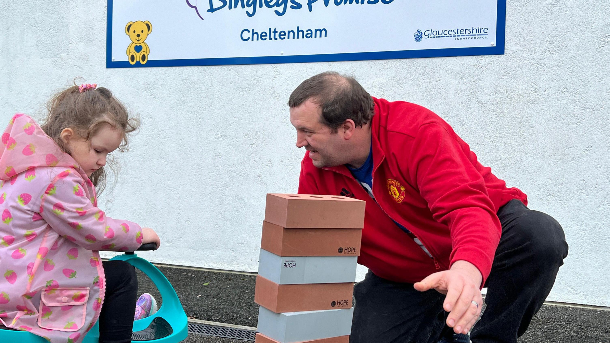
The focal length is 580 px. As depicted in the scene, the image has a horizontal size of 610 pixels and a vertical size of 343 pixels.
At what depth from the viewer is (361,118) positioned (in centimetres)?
196

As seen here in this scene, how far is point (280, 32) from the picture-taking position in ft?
13.3

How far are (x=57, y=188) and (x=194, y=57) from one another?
2.65 meters

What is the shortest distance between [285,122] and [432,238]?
2222 mm

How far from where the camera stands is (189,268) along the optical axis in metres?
4.27

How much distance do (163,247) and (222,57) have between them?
150 cm

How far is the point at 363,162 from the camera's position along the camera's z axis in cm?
207

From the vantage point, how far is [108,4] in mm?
4388

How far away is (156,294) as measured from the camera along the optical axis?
135 inches

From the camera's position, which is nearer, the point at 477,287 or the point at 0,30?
the point at 477,287

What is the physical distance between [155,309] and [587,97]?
8.94 feet

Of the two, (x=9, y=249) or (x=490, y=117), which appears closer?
(x=9, y=249)

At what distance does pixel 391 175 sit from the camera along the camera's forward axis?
1970 millimetres

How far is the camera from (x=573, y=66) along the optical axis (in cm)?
351

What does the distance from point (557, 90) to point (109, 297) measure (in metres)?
2.86

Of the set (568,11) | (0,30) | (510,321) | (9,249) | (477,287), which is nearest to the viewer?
(477,287)

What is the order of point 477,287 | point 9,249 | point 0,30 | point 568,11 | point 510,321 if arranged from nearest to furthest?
point 477,287 → point 9,249 → point 510,321 → point 568,11 → point 0,30

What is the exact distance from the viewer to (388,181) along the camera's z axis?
198 centimetres

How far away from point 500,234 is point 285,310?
0.62m

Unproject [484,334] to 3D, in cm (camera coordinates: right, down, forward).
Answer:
(63, 57, 207)

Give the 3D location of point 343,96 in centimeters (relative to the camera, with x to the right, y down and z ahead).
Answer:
(12, -25, 192)

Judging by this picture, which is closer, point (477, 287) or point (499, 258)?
point (477, 287)

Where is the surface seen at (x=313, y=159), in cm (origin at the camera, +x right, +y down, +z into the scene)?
(3, -4, 205)
